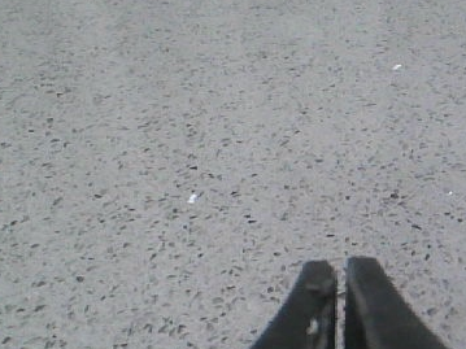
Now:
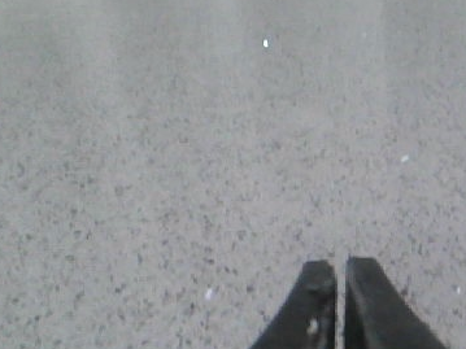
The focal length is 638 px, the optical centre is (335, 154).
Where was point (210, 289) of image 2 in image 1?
[194, 195]
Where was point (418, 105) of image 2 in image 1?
[411, 14]
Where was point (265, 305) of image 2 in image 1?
[251, 209]
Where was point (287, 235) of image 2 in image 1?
[274, 142]
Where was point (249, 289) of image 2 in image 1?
[235, 194]
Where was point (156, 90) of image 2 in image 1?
[136, 0]
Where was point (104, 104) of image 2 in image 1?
[81, 14]
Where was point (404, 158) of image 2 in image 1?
[396, 67]
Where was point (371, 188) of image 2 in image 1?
[362, 96]
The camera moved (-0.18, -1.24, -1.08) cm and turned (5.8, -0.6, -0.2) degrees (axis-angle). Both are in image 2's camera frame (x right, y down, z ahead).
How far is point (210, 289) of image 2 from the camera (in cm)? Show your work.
Same point in image 1: (194, 195)
Lens distortion: small
Without the rotation = (194, 195) rotated by (-5.8, 0.6, 0.2) degrees = (199, 260)
Disparity in y = 260 - 289 = -29 px
Pixels from centre = 260 - 154 = 106 px
Depth = (focal length × move down - pixels from centre × move ahead) / disparity = (638 × (-1.24) - 106 × (-1.08)) / (-29) = (-791.12 - (-114.48)) / (-29) = -676.64 / (-29) = 23.3 cm
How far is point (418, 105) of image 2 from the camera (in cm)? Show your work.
Same point in image 1: (411, 14)
Lens distortion: small
Without the rotation = (411, 14) rotated by (-5.8, 0.6, 0.2) degrees = (417, 81)
Disparity in y = 81 - 105 = -24 px
Pixels from centre = 81 - 154 = -73 px
Depth = (focal length × move down - pixels from centre × move ahead) / disparity = (638 × (-1.24) - (-73) × (-1.08)) / (-24) = (-791.12 - 78.84) / (-24) = -869.96 / (-24) = 36.2 cm
